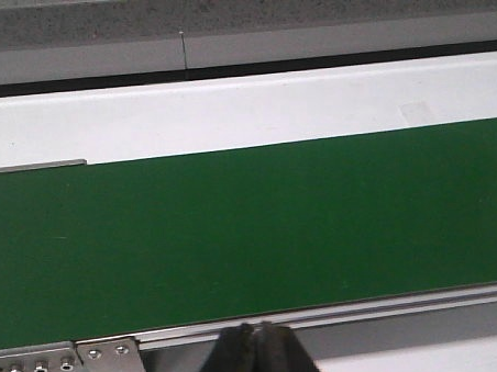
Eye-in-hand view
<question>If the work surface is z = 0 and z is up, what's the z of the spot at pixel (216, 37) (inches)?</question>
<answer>around 1.8 inches</answer>
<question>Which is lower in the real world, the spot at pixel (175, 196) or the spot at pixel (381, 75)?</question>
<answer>the spot at pixel (381, 75)</answer>
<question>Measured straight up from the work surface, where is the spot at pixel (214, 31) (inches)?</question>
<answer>around 2.1 inches</answer>
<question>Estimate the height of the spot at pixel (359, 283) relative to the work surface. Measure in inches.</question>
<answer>around 2.7 inches</answer>
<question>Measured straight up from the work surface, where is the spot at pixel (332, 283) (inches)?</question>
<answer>around 2.7 inches</answer>
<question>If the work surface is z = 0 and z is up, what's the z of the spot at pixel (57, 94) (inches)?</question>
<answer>around 0.0 inches</answer>
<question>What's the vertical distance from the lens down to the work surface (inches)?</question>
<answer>around 13.8 inches</answer>
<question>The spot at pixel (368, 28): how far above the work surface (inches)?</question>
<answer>around 1.6 inches</answer>
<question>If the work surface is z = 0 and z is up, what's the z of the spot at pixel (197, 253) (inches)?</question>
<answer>around 2.7 inches</answer>
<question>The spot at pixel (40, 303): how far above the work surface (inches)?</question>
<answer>around 2.7 inches</answer>
